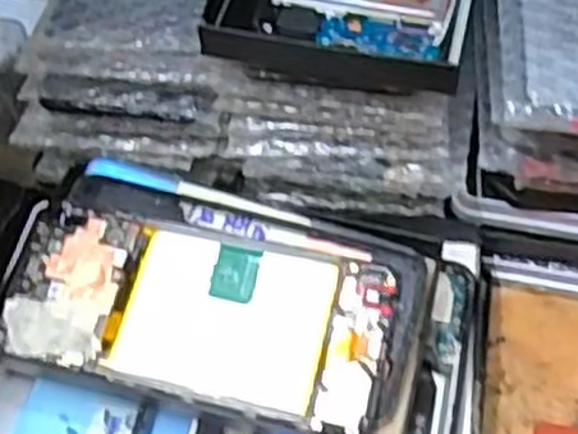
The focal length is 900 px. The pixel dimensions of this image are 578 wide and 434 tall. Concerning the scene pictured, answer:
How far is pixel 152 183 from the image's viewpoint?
39.3 centimetres

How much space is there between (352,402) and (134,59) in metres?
0.161

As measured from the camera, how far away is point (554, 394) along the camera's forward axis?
1.302 ft

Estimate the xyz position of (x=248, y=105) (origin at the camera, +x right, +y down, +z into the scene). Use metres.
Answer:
(-0.017, -0.046, 0.370)

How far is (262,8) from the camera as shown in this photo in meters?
0.344

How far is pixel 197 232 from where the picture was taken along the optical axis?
1.227ft

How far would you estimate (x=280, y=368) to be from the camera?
0.347m

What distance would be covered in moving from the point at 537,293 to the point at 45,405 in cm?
22.6

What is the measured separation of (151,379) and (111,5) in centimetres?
15.6

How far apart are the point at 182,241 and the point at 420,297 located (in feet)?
0.325

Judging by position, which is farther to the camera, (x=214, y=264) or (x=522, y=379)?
(x=522, y=379)

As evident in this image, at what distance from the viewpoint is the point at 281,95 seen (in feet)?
1.185

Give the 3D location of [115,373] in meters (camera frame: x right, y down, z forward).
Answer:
(-0.067, 0.060, 0.348)

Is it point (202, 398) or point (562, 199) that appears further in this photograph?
point (562, 199)

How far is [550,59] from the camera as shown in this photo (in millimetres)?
349

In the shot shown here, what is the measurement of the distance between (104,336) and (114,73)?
0.107m

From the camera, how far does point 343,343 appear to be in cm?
34.9

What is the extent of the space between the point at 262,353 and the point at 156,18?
0.467 feet

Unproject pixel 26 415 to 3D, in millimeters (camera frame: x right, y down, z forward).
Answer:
(-106, 79, 366)

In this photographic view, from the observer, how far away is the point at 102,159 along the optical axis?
406 millimetres
